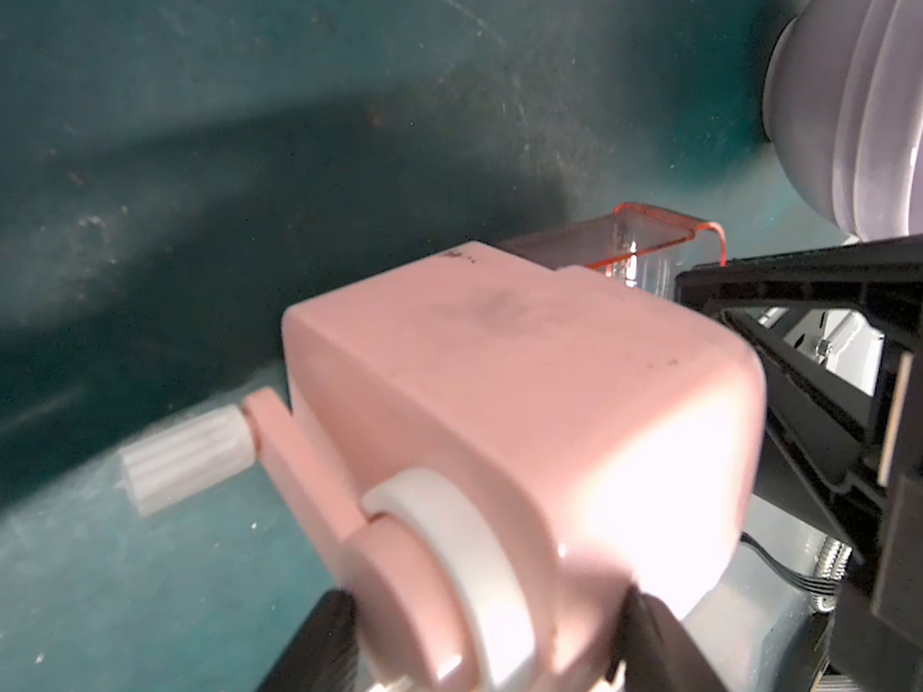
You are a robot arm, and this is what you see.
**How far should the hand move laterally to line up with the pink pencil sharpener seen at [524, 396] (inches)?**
0.2 inches to the right

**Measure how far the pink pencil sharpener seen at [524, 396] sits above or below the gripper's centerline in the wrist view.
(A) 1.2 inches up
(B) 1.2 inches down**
A

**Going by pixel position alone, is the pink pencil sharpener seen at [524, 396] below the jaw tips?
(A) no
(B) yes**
A

